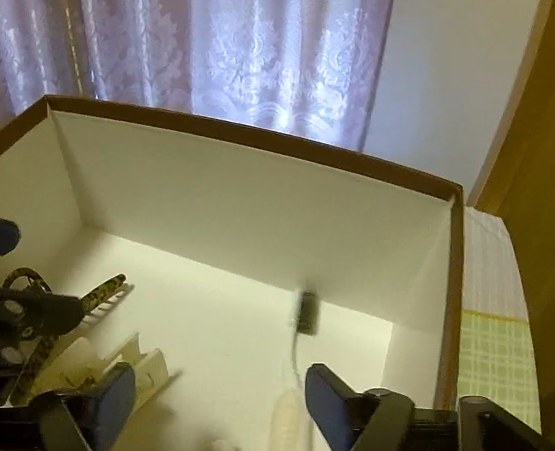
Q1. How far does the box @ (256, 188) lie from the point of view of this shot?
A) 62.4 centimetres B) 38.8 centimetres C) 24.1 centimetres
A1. C

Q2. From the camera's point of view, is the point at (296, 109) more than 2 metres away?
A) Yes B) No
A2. B

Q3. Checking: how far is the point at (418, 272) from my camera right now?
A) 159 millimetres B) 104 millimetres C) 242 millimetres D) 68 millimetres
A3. C

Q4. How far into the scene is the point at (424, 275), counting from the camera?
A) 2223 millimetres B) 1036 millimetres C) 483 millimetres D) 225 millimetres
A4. D

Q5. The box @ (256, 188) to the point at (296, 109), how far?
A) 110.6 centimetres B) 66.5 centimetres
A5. A

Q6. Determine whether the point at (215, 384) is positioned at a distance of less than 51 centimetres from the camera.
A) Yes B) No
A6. A

